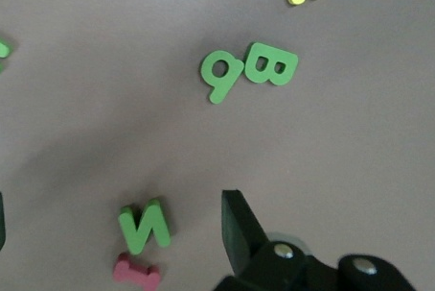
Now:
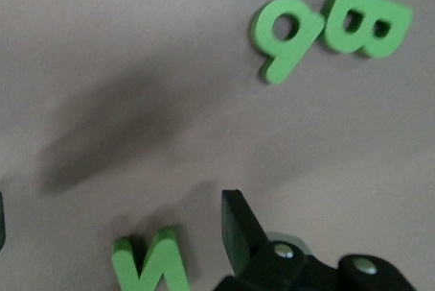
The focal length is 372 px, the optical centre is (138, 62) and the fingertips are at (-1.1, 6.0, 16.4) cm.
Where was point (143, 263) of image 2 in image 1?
[139, 222]
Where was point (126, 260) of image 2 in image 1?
[128, 220]
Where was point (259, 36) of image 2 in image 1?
[204, 74]
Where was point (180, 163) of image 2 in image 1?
[161, 156]
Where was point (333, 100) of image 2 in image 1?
[255, 113]
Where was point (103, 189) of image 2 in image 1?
[111, 174]
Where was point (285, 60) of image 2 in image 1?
[220, 88]
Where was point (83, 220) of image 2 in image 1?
[99, 195]
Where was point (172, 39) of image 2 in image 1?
[151, 77]
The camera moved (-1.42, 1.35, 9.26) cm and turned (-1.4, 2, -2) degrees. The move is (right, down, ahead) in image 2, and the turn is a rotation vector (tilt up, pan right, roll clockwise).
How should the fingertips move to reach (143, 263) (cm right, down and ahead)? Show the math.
Match in image 1: (139, 222)
Lens distortion: small
Without the rotation = (139, 222) rotated by (1.4, -2, 2) degrees = (121, 211)
Parallax in y = 211 - 263 = -52 px
Pixels from centre = 211 - 62 = 149 px
Depth = (focal length * move down - pixels from centre * move ahead) / parallax = (372 * 1.35 - 149 * 9.26) / (-52) = (502.2 - 1379.74) / (-52) = -877.54 / (-52) = 16.9 cm
Right of the camera = (x - centre x) * depth / focal length = (143 - 138) * 16.9 / 372 = 0.2 cm
Down from the camera = (y - centre y) * depth / focal length = (263 - 62) * 16.9 / 372 = 9.1 cm
Offset = (right, down, depth) - fingertips = (0.2, 9.1, 16.9) - (-1.1, 6.0, 16.4) = (1.3, 3.1, 0.5) cm
Between the fingers? no
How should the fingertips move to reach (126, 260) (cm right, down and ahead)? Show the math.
Match in image 1: (128, 220)
Lens distortion: small
Without the rotation = (128, 220) rotated by (1.4, -2, 2) degrees = (110, 209)
Parallax in y = 209 - 260 = -51 px
Pixels from centre = 209 - 62 = 147 px
Depth = (focal length * move down - pixels from centre * move ahead) / parallax = (372 * 1.35 - 147 * 9.26) / (-51) = (502.2 - 1361.22) / (-51) = -859.02 / (-51) = 16.8 cm
Right of the camera = (x - centre x) * depth / focal length = (126 - 138) * 16.8 / 372 = -0.5 cm
Down from the camera = (y - centre y) * depth / focal length = (260 - 62) * 16.8 / 372 = 8.9 cm
Offset = (right, down, depth) - fingertips = (-0.5, 8.9, 16.8) - (-1.1, 6.0, 16.4) = (0.6, 2.9, 0.4) cm
Between the fingers? no
